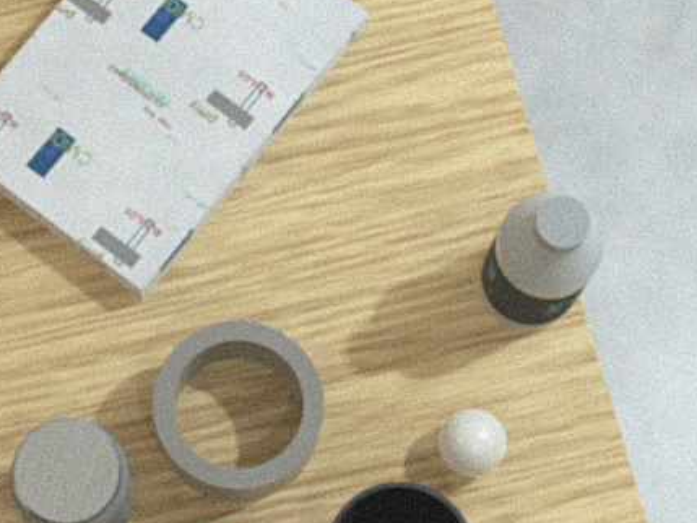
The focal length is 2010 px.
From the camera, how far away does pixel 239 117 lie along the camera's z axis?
1231 millimetres

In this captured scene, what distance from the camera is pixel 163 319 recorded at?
1219 mm

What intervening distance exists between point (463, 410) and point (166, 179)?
0.227 metres

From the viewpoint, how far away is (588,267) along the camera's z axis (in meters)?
1.144

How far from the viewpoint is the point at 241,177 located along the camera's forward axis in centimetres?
124.2

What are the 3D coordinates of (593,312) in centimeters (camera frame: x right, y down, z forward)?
(23.9, 5.0, 198.3)

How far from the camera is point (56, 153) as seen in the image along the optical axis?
1217 mm

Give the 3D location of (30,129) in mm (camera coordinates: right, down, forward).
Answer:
(-195, -81, 1220)

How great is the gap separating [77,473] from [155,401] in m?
0.087

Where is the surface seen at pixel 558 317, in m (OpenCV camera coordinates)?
(0.125, 0.034, 1.215)

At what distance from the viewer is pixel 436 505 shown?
111.6cm

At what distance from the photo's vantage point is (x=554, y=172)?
202.0 cm

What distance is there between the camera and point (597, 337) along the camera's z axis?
197.6cm

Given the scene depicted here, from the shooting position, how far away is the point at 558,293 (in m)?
1.147
